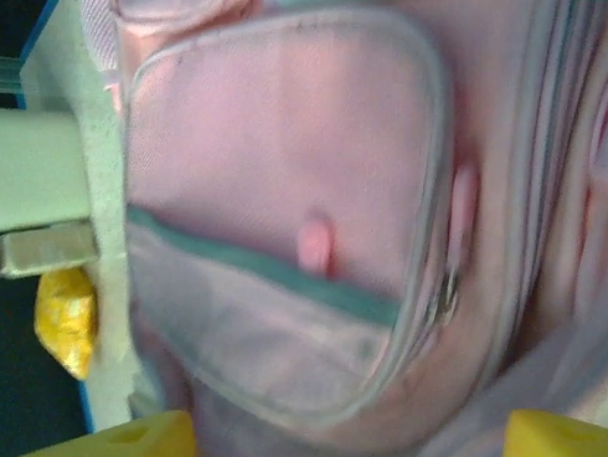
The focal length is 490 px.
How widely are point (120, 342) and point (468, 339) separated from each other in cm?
47.6

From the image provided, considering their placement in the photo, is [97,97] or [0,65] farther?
[0,65]

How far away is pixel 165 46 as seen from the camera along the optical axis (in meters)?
0.26

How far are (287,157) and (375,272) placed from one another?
0.196 ft

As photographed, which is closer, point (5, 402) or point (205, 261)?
point (205, 261)

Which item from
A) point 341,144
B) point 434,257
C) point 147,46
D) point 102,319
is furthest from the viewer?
point 102,319

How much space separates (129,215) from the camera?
0.990ft

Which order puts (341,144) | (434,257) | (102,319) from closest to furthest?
(434,257) → (341,144) → (102,319)

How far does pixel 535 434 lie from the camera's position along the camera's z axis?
0.07 m

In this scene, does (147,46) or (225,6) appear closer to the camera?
(225,6)

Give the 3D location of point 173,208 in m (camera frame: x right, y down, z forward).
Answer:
(-0.069, -0.011, 0.264)

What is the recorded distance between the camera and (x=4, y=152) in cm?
49.9

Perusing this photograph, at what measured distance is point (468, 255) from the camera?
0.15 metres

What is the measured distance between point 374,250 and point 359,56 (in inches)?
2.56

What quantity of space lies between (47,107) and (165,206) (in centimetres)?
44.3

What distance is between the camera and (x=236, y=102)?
0.707ft

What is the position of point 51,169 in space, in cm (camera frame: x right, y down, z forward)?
(-26.1, -6.0, 52.5)

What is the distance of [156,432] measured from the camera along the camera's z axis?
3.17 inches

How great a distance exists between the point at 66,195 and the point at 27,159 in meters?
0.05

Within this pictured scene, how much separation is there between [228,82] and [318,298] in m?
0.10

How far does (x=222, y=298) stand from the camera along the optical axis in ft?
0.73

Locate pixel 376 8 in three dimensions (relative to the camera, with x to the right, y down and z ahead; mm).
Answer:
(24, -71, 159)

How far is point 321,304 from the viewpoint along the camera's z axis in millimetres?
178
